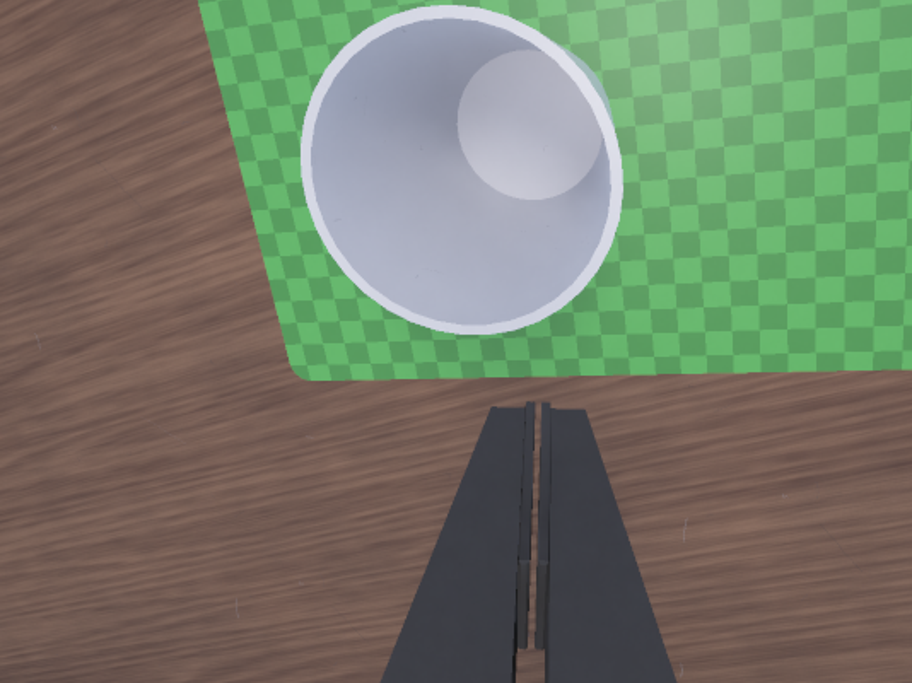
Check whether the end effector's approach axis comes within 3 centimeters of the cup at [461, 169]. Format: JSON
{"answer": false}
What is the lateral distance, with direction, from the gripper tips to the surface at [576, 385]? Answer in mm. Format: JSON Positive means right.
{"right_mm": 12}
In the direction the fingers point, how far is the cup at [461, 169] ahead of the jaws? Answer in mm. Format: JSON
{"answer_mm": 183}
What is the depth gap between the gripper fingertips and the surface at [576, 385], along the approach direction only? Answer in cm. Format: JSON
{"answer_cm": 16.3}
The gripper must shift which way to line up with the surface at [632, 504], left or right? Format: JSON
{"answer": "right"}
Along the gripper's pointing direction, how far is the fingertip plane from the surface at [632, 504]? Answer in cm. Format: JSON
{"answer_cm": 14.4}
